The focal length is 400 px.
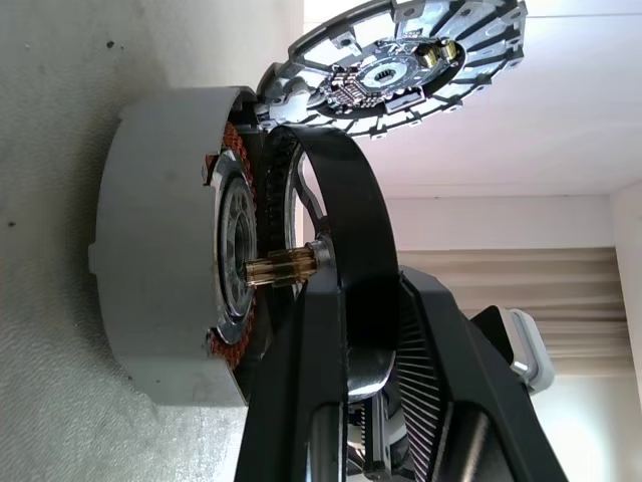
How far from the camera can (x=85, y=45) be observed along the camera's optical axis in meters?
0.084

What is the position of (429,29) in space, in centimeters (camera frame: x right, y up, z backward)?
(2.9, 5.8, -10.5)

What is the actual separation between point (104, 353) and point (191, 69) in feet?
0.347

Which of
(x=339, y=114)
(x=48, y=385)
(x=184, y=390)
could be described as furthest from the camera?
(x=339, y=114)

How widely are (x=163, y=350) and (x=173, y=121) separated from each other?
51 mm

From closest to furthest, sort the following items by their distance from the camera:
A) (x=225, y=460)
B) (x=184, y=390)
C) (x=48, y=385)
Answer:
1. (x=48, y=385)
2. (x=184, y=390)
3. (x=225, y=460)

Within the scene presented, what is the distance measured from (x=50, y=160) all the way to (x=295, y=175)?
0.282ft

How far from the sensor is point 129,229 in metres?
0.078

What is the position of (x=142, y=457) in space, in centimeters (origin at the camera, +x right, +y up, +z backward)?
(-5.0, -5.9, -11.0)

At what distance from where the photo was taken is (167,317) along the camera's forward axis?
8.1cm

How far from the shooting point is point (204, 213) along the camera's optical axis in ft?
0.263

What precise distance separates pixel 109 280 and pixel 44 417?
0.089ft

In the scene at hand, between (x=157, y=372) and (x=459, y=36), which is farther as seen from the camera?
(x=459, y=36)

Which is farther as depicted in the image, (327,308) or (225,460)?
(225,460)

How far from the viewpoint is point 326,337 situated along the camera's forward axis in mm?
71

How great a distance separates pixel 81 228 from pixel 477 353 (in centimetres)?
8.1

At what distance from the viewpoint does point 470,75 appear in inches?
5.54

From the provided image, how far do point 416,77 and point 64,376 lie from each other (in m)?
0.135

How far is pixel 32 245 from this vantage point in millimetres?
69

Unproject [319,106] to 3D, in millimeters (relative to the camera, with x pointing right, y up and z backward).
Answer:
(-1, 48, -139)

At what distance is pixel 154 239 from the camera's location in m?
0.078

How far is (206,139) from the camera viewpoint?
0.086 metres

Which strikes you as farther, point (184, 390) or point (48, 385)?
point (184, 390)
